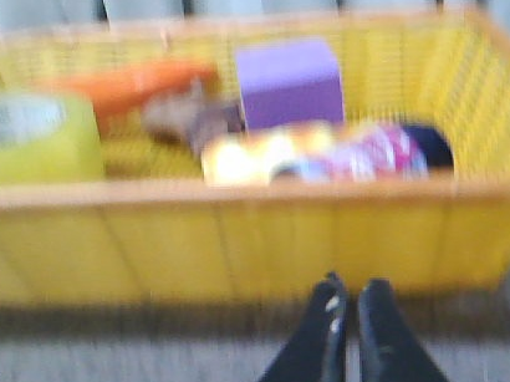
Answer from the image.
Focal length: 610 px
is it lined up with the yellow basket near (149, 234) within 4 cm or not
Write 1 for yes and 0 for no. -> 0
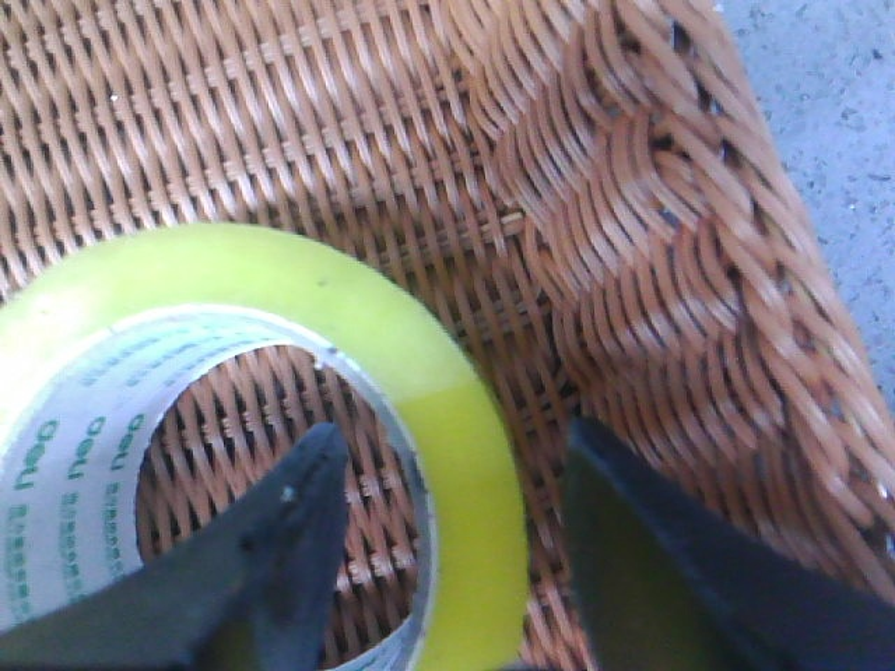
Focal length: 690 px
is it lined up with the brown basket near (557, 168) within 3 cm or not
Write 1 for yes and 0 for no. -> 0
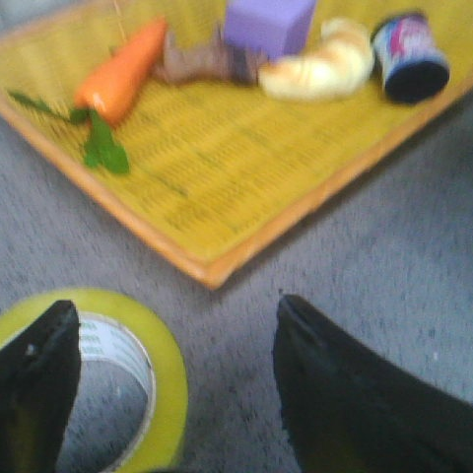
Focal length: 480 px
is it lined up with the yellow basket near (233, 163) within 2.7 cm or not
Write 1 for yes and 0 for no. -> 0
